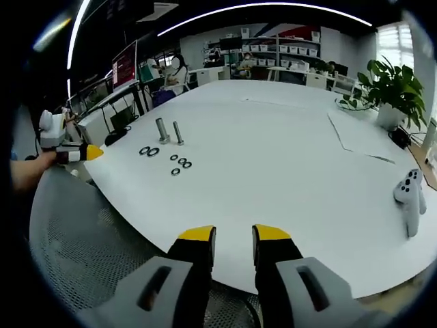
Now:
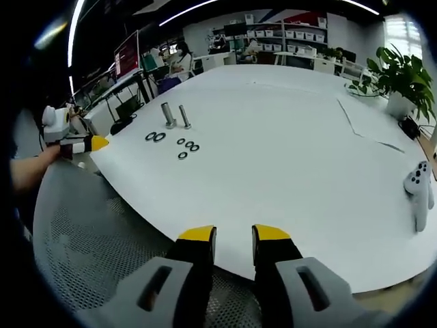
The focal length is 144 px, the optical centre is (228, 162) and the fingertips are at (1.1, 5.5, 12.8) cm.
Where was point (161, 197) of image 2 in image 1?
[154, 210]
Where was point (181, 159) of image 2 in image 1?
[174, 175]
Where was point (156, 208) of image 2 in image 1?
[149, 221]
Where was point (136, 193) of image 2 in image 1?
[129, 205]
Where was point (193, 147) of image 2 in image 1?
[186, 164]
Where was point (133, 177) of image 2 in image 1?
[126, 189]
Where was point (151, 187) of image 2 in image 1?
[144, 200]
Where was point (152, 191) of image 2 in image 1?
[145, 204]
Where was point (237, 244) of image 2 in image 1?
[235, 250]
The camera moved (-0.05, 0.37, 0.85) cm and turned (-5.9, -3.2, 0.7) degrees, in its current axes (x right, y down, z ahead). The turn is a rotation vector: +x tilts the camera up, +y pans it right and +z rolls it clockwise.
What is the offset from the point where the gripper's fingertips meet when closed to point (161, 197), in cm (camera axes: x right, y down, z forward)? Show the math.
In image 1: (154, 210)
Lens distortion: too large to triangulate
Depth by eye ≈ 20.2 cm
Right of the camera ≈ -10.3 cm
Down from the camera ≈ 5.3 cm
From the fingertips = (right, down, depth) − fingertips = (-10.3, 5.3, 20.2) − (1.1, 5.5, 12.8) = (-11.4, -0.2, 7.4) cm
If I closed now, would that point be between the fingertips? no
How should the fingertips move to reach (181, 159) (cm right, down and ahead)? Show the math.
In image 1: (174, 175)
Lens distortion: small
Without the rotation = (174, 175) rotated by (5.9, 3.2, -0.7) degrees = (183, 161)
Disparity in x = 183 − 181 = 2 px, too small to triangulate
Depth by eye ≈ 25.6 cm
Right of the camera ≈ -8.7 cm
Down from the camera ≈ -0.7 cm
From the fingertips = (right, down, depth) − fingertips = (-8.7, -0.7, 25.6) − (1.1, 5.5, 12.8) = (-9.8, -6.2, 12.8) cm
If I closed now, would that point be between the fingertips? no
